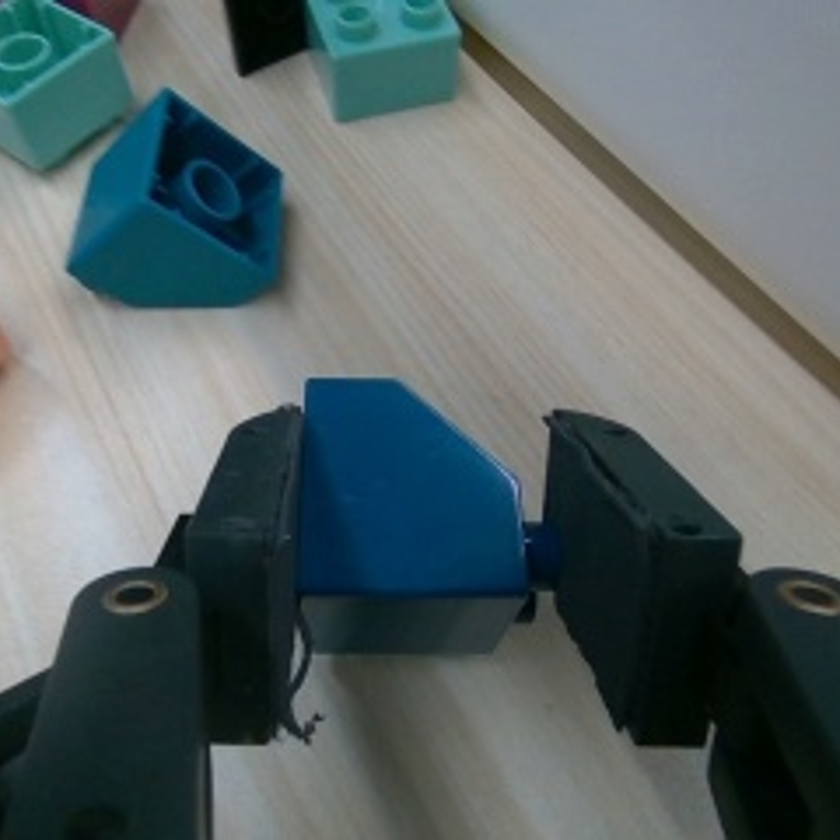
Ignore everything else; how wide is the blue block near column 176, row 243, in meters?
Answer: Something like 0.043 meters.
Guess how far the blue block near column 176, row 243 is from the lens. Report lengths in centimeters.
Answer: The camera is 14.6 centimeters from the blue block near column 176, row 243.
